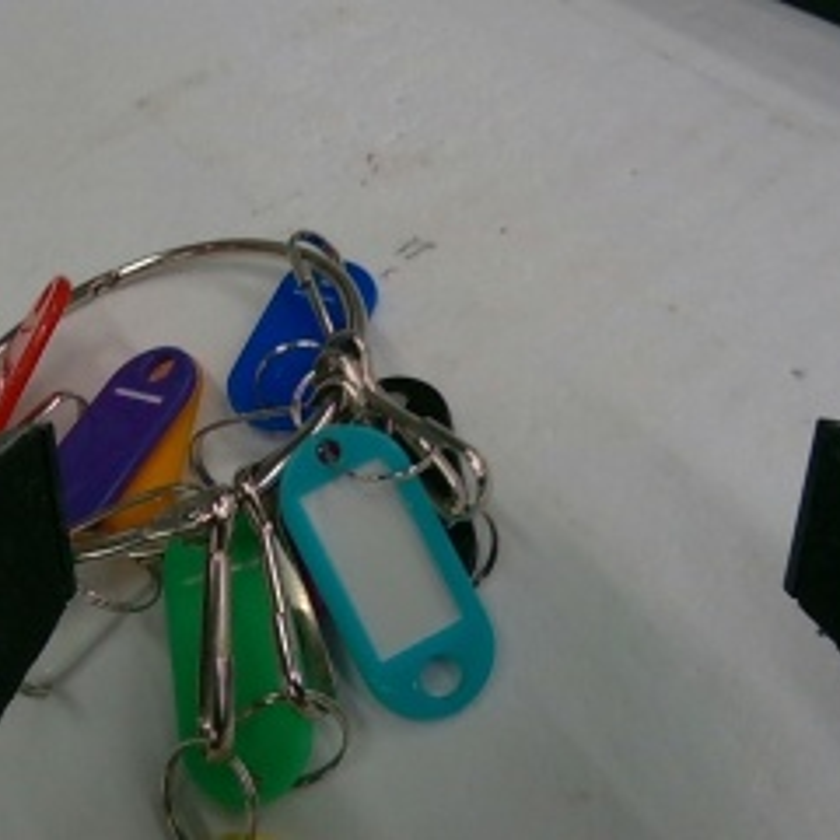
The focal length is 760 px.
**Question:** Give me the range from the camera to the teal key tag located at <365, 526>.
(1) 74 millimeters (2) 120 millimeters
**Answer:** (2) 120 millimeters

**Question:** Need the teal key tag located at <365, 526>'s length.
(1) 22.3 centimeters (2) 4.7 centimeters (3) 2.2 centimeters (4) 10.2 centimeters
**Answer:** (2) 4.7 centimeters

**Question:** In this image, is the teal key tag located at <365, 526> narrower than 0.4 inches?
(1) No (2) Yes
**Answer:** (1) No

